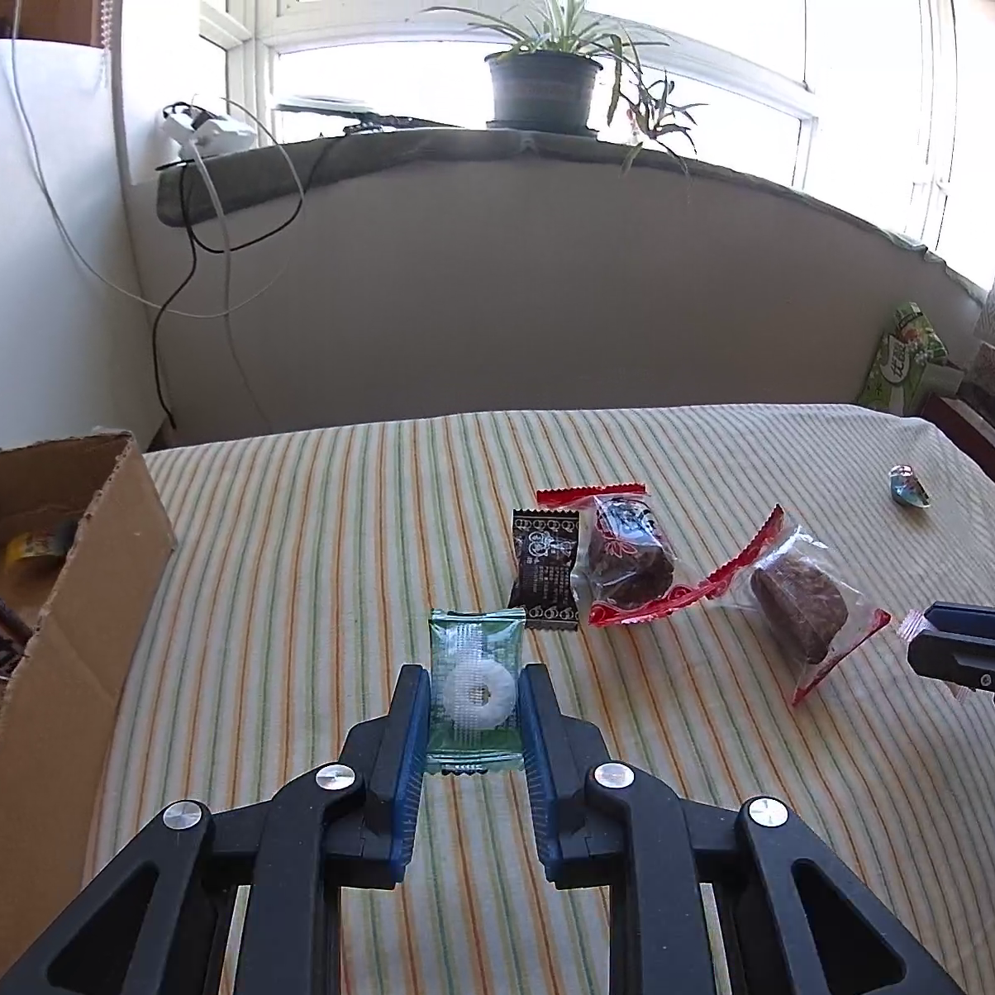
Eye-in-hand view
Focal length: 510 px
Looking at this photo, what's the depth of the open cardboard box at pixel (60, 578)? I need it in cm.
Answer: 12.5 cm
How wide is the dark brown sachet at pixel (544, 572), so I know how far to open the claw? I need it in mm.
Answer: 23 mm
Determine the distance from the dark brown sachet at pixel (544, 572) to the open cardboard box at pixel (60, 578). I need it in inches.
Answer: 7.1 in
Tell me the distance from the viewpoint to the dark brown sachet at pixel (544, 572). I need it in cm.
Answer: 20.1 cm
